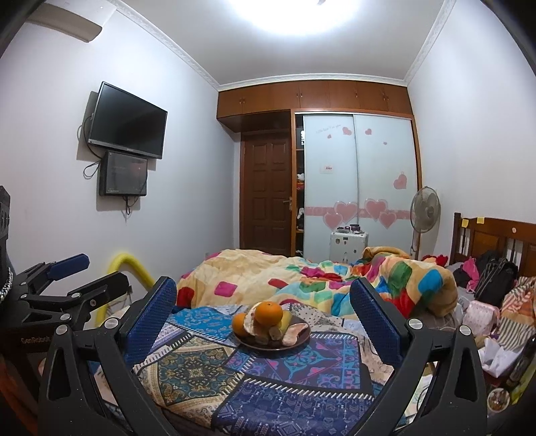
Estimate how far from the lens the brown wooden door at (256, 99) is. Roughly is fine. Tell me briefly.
Approximately 233 cm.
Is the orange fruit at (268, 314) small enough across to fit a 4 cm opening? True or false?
false
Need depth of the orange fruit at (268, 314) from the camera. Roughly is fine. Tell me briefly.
It's roughly 41 cm from the lens.
